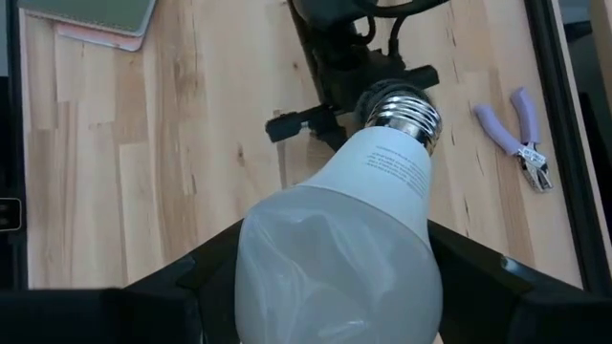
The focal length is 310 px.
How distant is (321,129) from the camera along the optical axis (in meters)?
0.32

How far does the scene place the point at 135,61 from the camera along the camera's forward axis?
0.44 meters

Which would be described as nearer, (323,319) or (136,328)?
(136,328)

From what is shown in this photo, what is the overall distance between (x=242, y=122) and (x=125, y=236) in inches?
8.66

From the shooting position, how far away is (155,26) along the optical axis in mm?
438

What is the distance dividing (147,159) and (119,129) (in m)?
0.06

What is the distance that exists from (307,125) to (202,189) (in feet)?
0.60

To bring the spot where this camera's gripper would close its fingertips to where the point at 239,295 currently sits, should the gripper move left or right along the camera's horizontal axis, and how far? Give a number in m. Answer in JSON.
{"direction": "left", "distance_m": 0.028}

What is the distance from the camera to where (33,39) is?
446mm

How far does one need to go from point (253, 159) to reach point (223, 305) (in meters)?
0.35

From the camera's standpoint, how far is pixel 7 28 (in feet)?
1.48

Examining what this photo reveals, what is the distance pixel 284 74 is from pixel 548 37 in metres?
0.35

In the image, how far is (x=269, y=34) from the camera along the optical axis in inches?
16.90

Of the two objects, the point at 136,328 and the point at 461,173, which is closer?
the point at 136,328

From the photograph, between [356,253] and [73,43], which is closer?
[356,253]

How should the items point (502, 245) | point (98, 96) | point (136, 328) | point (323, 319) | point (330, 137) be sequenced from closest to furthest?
point (136, 328) → point (323, 319) → point (330, 137) → point (502, 245) → point (98, 96)

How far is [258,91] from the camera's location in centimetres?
42.2

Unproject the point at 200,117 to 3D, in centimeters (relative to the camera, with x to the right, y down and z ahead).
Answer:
(-14.8, -7.7, 42.4)

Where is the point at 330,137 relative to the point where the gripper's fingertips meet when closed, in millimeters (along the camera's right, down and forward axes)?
(13, -56, 214)

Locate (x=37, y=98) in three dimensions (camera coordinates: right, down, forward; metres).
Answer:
(-0.388, -0.106, 0.438)

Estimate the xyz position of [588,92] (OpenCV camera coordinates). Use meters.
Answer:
(0.364, -0.105, 0.396)

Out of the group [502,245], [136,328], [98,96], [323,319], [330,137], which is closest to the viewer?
[136,328]

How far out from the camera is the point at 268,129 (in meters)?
0.33

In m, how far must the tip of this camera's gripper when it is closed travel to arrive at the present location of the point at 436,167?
0.33

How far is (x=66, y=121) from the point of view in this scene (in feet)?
1.42

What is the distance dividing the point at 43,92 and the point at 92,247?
0.23m

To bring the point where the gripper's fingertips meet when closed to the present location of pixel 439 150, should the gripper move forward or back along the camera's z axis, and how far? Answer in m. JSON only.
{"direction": "forward", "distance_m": 0.290}
